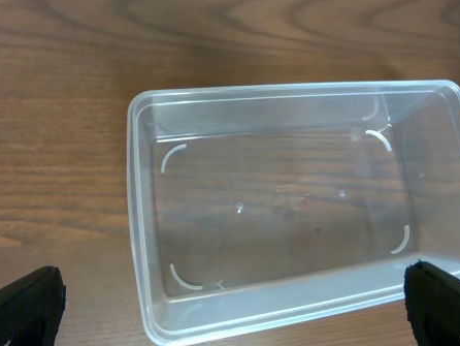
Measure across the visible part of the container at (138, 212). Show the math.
Actual size ≈ 19.4 cm
Edges: (297, 84), (329, 315)
Apparent size = √((329 − 297)² + (315 − 84)²) = 233 px
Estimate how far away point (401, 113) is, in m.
0.390
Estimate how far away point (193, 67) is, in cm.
37.8
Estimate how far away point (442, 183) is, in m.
0.357
